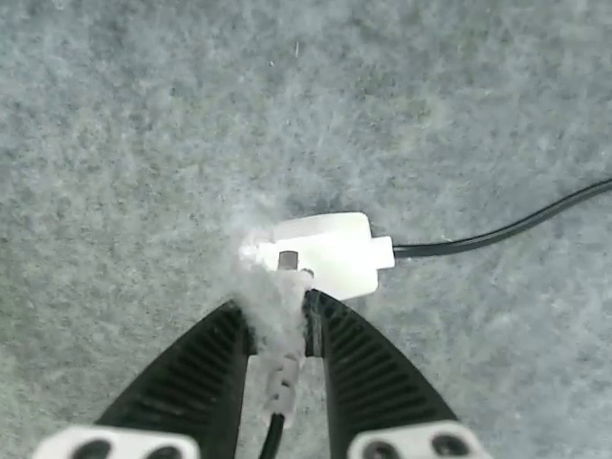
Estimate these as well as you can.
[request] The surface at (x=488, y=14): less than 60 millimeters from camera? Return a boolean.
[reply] False
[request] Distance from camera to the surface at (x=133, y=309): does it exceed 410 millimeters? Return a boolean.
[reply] False
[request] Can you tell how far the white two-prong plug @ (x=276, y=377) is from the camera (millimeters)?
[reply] ~118 millimeters
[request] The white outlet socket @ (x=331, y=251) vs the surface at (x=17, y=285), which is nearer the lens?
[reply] The white outlet socket @ (x=331, y=251)
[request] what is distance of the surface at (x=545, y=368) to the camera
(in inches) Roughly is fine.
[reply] ~8 inches
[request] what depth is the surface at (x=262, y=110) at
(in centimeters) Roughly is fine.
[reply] ~16 centimeters
